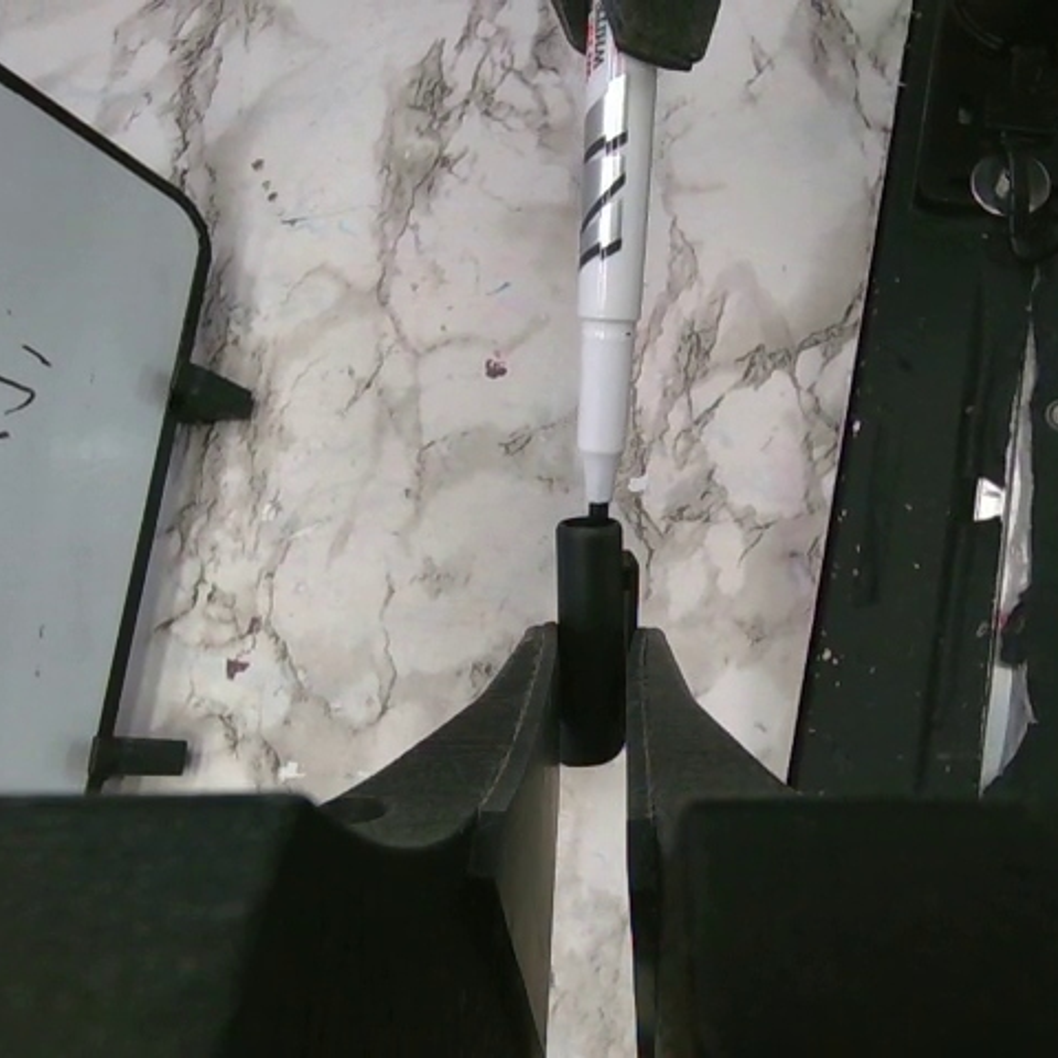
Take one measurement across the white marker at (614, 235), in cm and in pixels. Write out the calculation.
Actual size ≈ 6.5 cm
Opposite edges: (606, 504), (621, 56)
Apparent size = √((621 − 606)² + (504 − 56)²) = 448 px
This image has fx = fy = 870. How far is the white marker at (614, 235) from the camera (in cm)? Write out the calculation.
Distance from the camera = focal length × actual size ÷ apparent size = 870 × 6.5 ÷ 448 = 12.6 cm
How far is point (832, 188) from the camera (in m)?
0.353
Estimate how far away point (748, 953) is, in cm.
3.2
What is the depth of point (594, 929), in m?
0.290
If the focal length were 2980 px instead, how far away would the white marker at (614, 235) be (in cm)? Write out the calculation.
Distance from the camera = focal length × actual size ÷ apparent size = 2980 × 6.5 ÷ 448 = 43.2 cm
